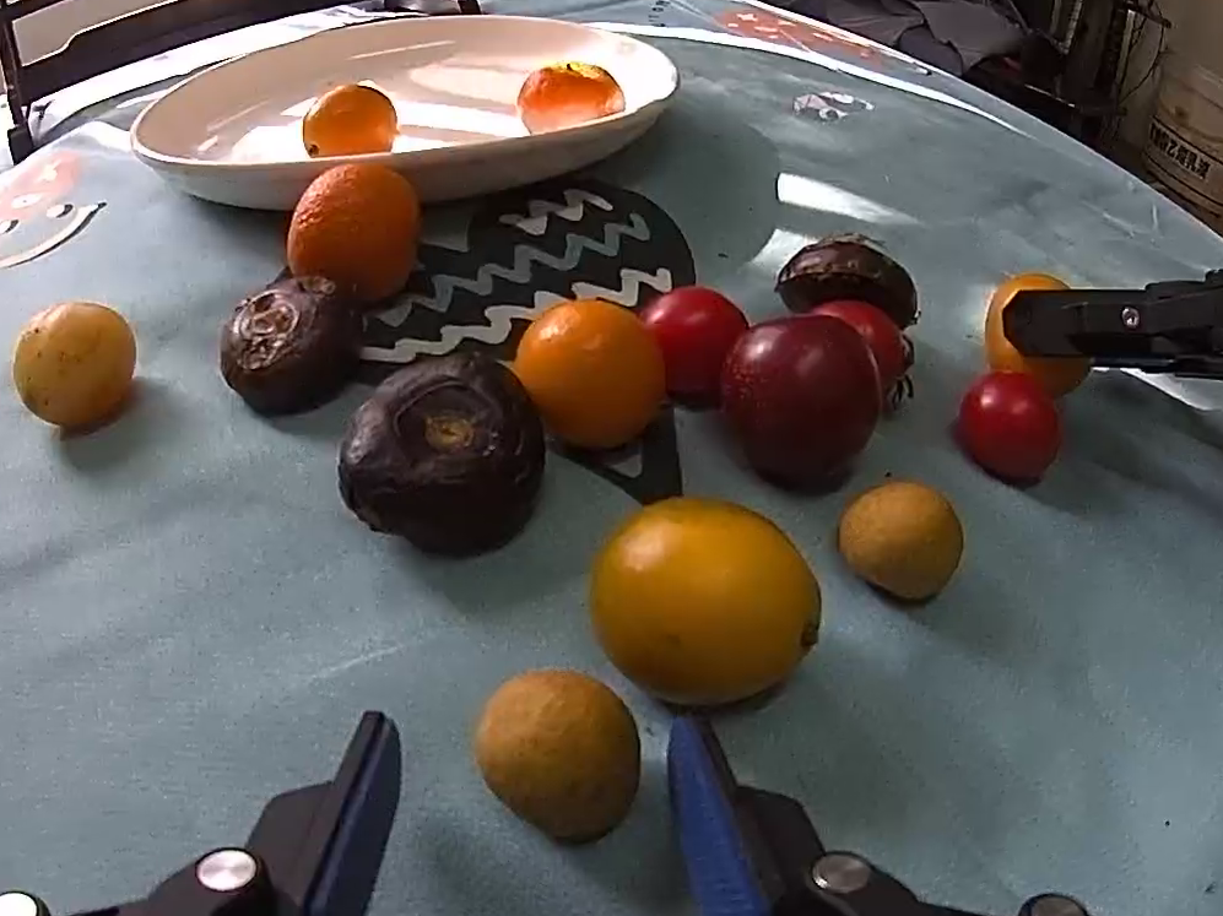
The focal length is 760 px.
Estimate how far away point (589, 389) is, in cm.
16.8
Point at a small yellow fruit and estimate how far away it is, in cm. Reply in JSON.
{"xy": [555, 735], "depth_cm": 11.5}
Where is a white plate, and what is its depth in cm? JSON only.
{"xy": [221, 131], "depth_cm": 32.2}
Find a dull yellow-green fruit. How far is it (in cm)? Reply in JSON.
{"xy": [77, 347], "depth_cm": 18.1}
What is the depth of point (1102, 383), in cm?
20.5
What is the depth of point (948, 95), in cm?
40.7
